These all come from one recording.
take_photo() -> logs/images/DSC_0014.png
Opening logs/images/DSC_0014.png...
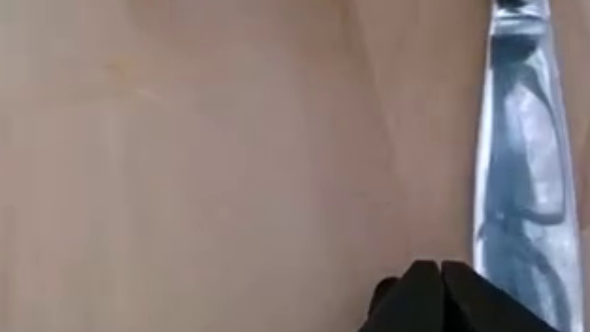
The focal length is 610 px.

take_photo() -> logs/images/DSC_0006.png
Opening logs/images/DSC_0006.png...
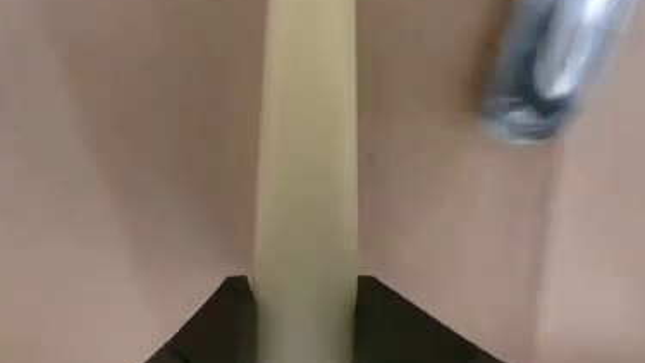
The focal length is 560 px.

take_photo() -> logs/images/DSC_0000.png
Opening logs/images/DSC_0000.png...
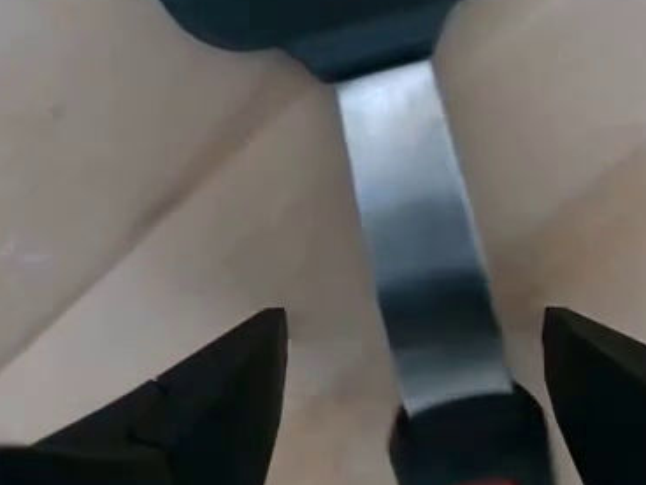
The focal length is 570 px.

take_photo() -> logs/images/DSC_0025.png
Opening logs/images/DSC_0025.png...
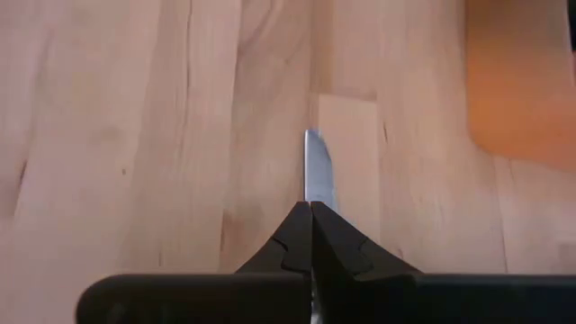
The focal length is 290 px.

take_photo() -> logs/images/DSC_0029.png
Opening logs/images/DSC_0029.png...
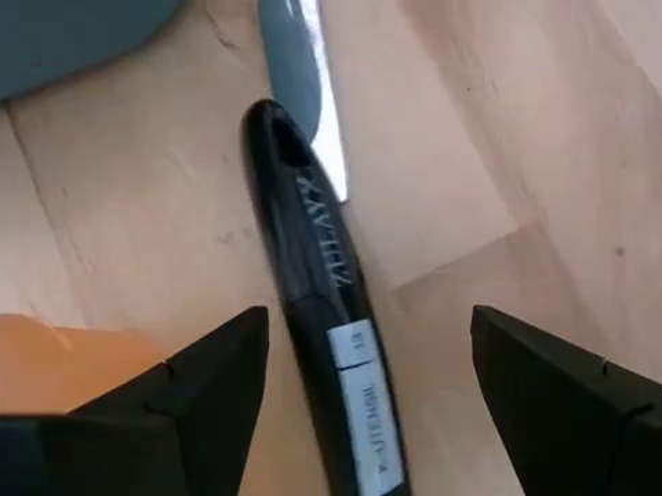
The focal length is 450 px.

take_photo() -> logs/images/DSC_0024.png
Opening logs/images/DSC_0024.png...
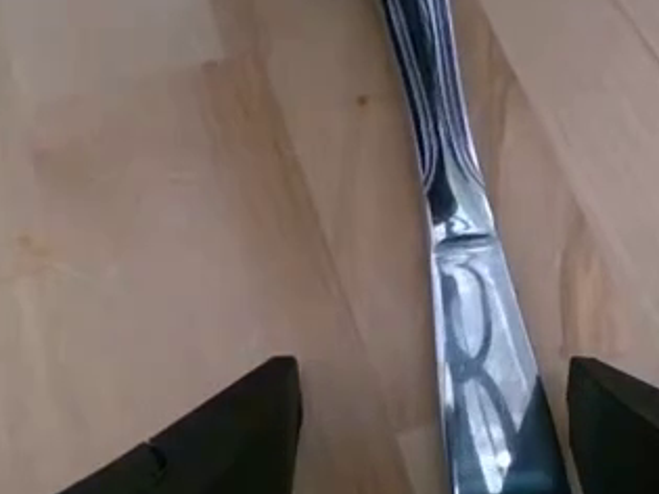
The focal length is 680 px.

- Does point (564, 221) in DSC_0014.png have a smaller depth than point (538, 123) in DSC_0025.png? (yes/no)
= Yes
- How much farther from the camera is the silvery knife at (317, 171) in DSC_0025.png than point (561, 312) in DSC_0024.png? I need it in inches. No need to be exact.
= 2
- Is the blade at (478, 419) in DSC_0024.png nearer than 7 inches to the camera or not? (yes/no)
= Yes
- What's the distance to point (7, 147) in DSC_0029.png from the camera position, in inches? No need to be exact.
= 6
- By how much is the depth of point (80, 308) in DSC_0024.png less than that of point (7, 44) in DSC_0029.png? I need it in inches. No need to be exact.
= 1
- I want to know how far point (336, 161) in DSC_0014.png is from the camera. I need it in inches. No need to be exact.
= 4
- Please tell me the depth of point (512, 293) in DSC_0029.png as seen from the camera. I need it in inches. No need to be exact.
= 5
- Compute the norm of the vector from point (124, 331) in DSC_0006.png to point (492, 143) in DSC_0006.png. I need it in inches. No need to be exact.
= 3
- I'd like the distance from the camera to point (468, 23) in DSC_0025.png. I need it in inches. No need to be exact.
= 9
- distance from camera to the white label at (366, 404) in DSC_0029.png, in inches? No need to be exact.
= 4
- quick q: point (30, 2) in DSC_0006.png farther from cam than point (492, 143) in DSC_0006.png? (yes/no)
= No
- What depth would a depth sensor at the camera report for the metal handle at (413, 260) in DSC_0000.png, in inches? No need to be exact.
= 4
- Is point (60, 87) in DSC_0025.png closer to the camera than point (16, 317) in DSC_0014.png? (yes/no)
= No
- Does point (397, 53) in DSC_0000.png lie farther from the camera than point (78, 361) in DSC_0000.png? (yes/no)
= No
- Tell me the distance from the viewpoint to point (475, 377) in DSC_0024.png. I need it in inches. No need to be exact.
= 4
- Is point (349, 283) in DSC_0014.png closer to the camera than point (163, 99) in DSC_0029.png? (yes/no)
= Yes
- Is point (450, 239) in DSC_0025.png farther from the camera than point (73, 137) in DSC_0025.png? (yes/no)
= Yes
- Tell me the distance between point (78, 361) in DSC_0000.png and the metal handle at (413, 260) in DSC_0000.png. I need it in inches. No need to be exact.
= 3
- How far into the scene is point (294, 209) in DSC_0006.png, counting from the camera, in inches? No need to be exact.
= 4
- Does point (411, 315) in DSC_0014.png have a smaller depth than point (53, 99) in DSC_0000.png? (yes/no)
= Yes
